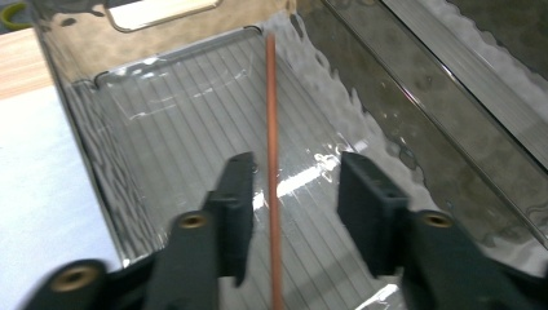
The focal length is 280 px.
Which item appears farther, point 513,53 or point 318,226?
point 513,53

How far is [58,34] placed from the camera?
182 mm

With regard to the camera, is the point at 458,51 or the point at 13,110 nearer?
the point at 13,110

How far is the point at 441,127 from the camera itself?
17.7 centimetres

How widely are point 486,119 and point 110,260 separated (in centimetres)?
22.8

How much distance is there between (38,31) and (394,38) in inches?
8.16

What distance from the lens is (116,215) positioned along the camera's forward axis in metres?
0.117

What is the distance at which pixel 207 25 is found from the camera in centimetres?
23.8

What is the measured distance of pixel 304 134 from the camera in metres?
0.216

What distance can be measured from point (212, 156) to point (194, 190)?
27 millimetres

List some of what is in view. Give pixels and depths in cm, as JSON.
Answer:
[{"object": "bin", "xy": [184, 128], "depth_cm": 20.9}]

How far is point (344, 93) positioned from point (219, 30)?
13.0 centimetres

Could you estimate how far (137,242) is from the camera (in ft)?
0.436

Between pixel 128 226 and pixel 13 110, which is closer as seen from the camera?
pixel 128 226

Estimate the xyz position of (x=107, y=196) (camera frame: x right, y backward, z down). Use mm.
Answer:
(-71, -119, 18)

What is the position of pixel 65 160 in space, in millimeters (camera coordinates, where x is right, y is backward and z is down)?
(-141, -188, 4)

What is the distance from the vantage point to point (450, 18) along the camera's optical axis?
0.292 meters

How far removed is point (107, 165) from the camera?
5.66 inches
